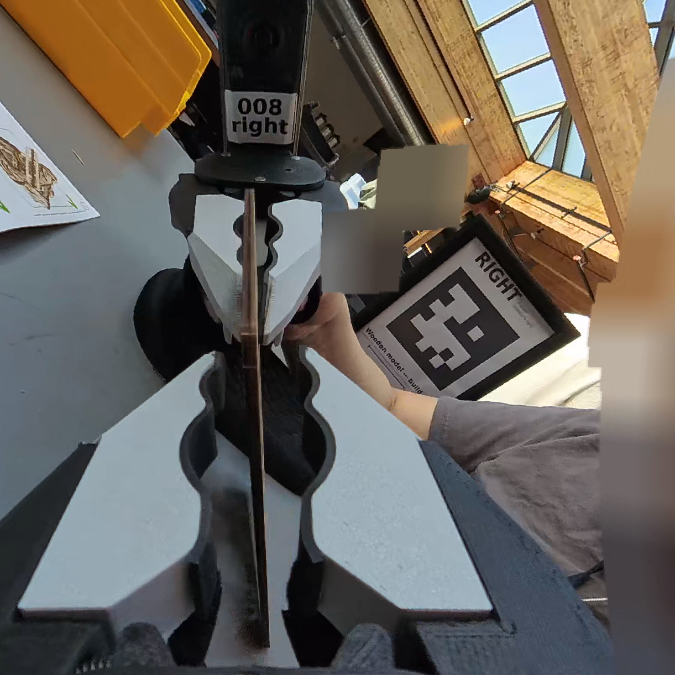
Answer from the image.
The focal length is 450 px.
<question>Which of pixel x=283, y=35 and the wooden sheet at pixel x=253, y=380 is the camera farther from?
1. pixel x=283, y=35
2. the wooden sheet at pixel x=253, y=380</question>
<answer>1</answer>
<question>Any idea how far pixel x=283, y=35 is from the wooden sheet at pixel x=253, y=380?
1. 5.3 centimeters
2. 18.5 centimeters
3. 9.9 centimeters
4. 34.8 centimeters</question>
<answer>2</answer>
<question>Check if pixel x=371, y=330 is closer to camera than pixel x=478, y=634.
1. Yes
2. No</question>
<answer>2</answer>
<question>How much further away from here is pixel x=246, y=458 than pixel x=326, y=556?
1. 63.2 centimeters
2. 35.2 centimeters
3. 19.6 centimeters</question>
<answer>3</answer>
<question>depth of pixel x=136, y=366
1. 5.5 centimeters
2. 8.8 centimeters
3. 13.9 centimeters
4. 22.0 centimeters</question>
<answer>4</answer>
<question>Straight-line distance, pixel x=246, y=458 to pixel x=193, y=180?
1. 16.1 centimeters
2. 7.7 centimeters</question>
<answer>1</answer>
